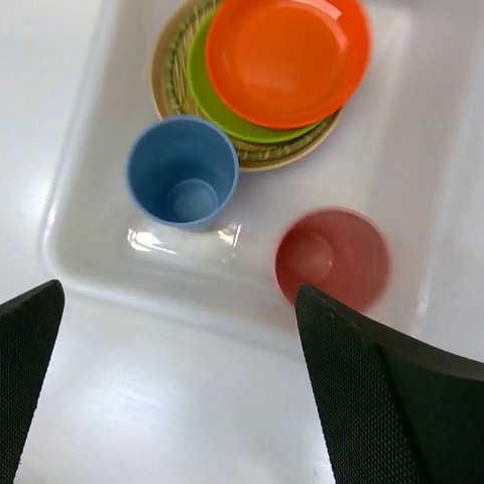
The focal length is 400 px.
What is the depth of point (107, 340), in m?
0.444
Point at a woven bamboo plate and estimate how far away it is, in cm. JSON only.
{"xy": [171, 95], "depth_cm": 39.0}
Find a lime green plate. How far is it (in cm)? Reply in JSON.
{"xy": [206, 96], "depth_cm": 38.1}
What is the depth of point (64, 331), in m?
0.449
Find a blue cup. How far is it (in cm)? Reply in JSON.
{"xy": [183, 160], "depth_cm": 38.2}
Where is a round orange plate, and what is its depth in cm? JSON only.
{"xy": [288, 59], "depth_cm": 37.9}
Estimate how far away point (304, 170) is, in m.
0.422
